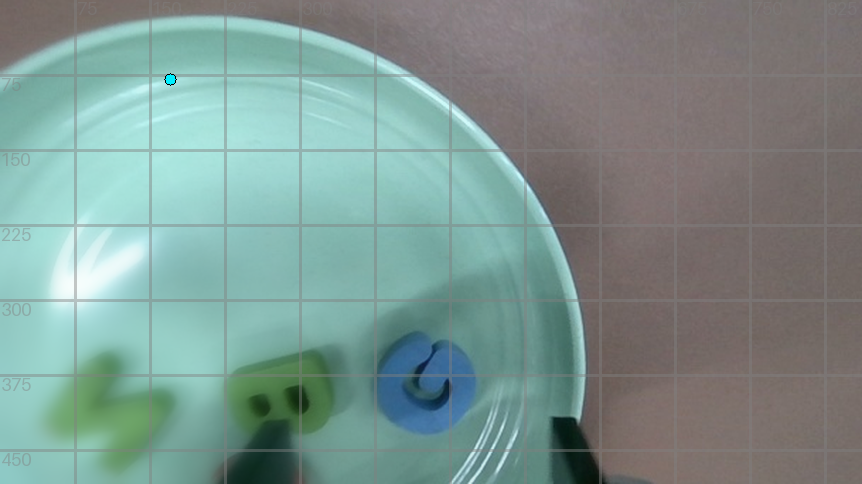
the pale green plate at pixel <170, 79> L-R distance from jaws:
left by 0.07 metres
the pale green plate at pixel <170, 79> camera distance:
0.15 metres
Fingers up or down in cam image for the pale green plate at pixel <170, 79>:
up
